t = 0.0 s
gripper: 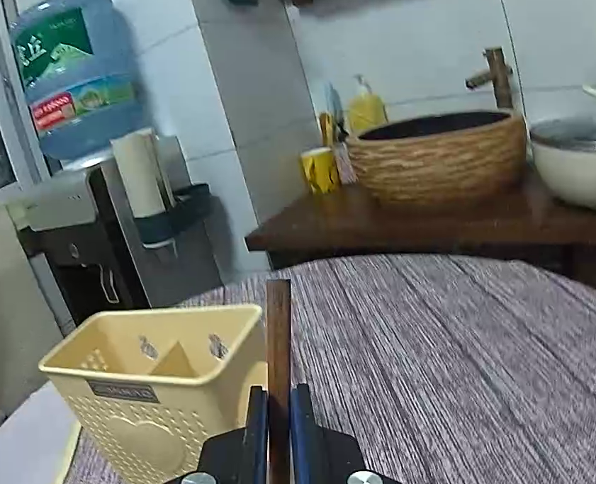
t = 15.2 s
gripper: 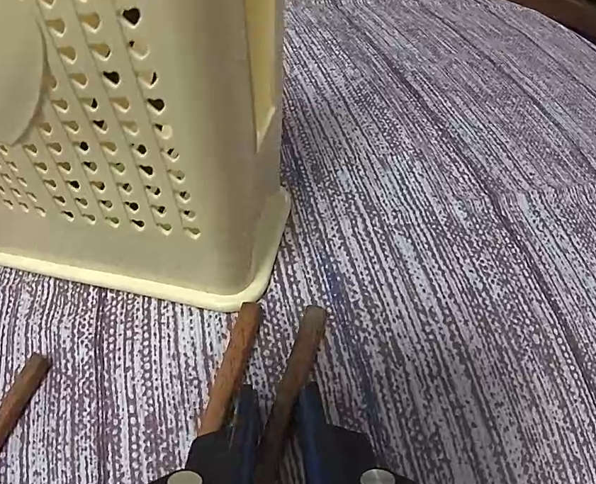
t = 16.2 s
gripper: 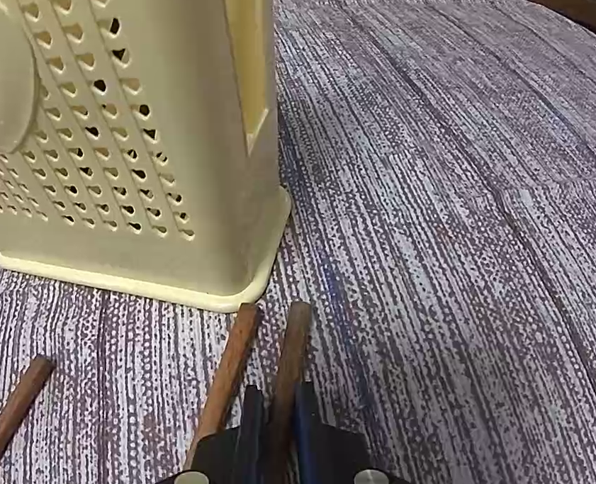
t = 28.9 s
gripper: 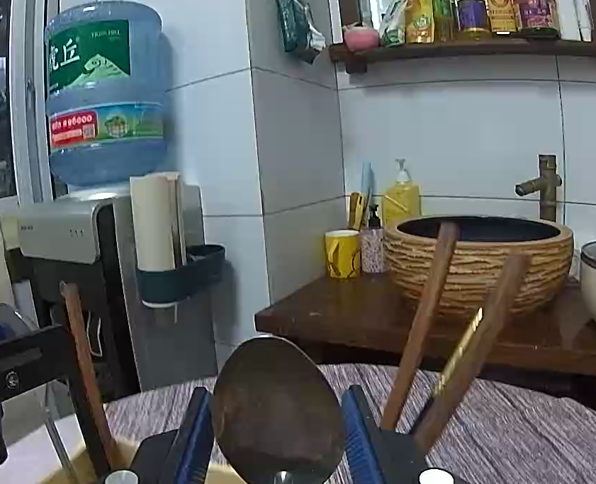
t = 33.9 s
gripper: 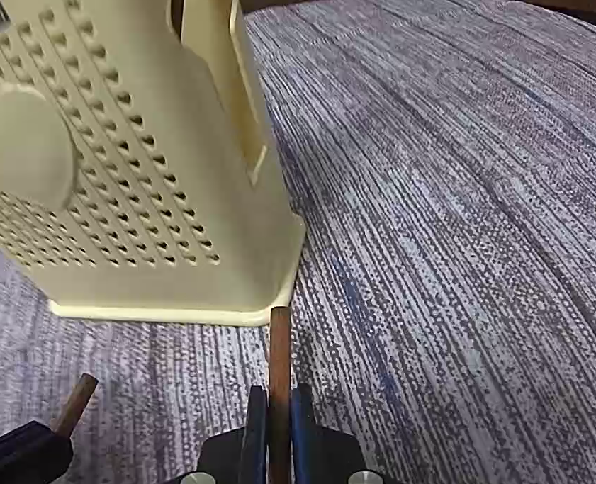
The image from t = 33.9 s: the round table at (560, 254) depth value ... 16.0 cm
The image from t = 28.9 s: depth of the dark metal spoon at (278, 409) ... 11.3 cm
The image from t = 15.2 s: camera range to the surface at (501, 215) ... 17.7 cm
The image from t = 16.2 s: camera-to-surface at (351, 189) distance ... 18.5 cm
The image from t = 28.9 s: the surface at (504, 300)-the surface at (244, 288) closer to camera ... The surface at (504, 300)
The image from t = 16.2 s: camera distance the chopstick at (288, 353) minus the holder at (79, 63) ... 5.5 cm
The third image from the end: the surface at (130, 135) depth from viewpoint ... 9.5 cm
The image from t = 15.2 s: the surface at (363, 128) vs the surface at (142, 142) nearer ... The surface at (142, 142)
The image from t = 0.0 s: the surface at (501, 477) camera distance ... 24.9 cm
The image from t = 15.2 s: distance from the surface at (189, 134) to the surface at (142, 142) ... 1.3 cm
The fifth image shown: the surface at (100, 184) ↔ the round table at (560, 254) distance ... 17.8 cm
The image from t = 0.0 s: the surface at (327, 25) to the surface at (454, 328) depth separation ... 68.3 cm
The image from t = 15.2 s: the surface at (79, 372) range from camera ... 13.0 cm
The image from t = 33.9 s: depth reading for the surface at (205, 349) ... 16.7 cm
